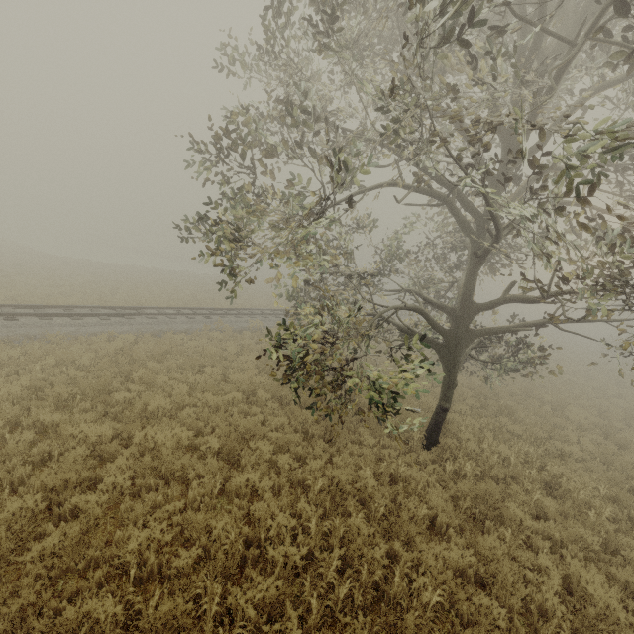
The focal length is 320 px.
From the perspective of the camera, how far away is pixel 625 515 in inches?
304

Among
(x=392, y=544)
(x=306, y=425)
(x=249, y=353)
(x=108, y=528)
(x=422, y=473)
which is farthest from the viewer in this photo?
(x=249, y=353)

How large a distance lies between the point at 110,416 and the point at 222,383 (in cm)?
365

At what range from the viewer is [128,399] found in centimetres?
905

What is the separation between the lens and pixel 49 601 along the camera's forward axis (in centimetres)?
432

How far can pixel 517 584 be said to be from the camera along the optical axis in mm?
5383

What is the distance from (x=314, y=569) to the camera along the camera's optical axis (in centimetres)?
542

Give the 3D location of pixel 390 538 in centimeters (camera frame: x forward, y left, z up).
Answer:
(613, -143, -428)

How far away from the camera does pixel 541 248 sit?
19.0ft

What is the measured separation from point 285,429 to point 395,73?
8559 millimetres

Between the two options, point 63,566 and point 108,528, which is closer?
point 63,566

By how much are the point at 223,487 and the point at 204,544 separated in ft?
5.25

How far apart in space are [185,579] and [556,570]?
6.43 m

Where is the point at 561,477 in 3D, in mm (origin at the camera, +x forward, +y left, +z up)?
(9039, -6963, -4590)

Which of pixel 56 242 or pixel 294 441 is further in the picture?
pixel 56 242

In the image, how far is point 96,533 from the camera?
5.39m

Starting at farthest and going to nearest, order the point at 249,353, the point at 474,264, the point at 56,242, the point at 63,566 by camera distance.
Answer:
1. the point at 56,242
2. the point at 249,353
3. the point at 474,264
4. the point at 63,566

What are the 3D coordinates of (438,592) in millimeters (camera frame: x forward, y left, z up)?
(4742, -1815, -4127)

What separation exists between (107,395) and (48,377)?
274 centimetres

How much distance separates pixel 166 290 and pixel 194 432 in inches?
863

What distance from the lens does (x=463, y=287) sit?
9.43 metres

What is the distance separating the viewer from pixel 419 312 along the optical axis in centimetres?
887
